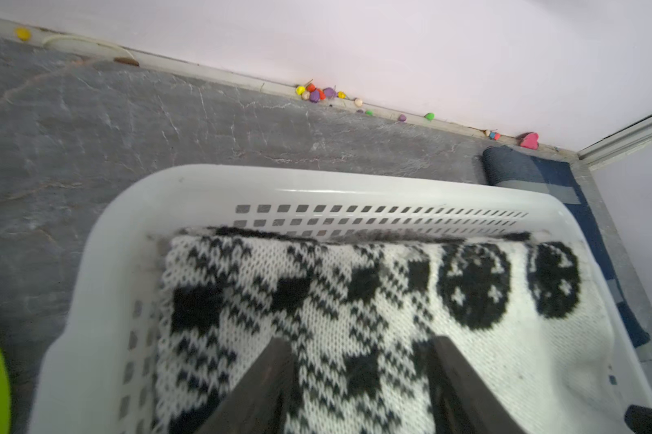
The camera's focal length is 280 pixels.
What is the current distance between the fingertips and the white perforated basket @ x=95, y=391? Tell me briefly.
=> Something like 8.3 cm.
